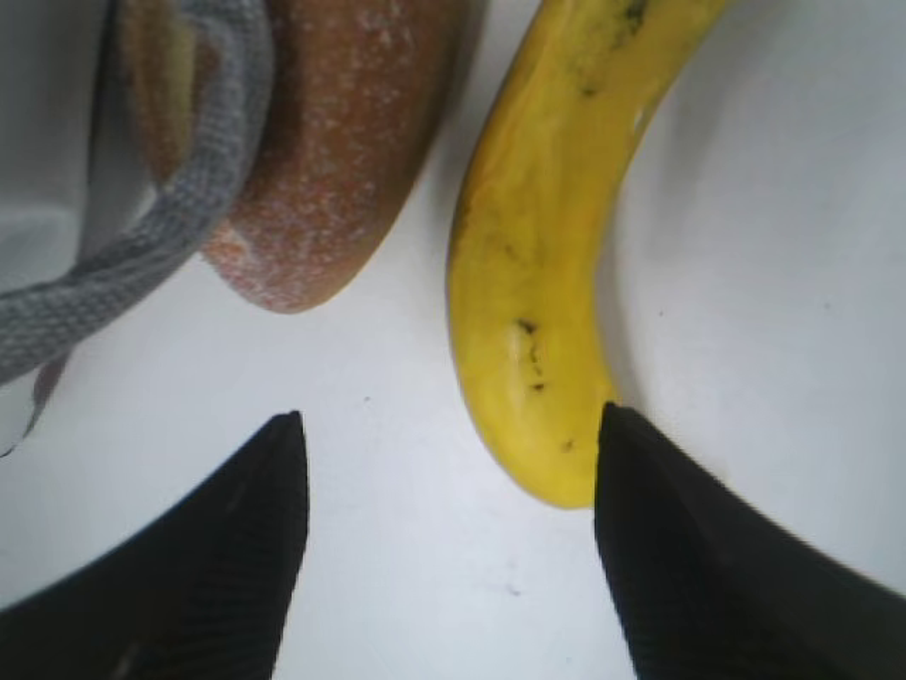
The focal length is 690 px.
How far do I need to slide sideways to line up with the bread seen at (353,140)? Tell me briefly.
About 0.7 inches left.
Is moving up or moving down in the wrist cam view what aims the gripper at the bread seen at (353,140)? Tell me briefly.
In the picture, up.
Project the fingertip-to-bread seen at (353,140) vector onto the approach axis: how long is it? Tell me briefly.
Close to 1.9 inches.
